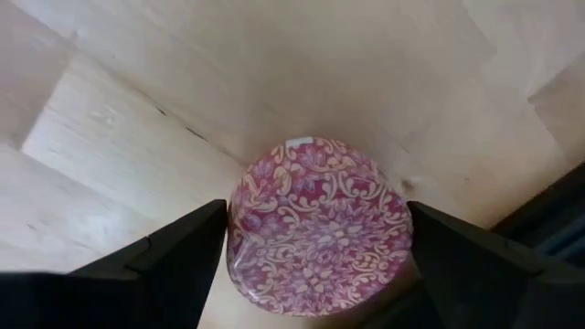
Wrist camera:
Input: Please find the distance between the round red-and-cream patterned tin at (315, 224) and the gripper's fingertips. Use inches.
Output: 0.9 in
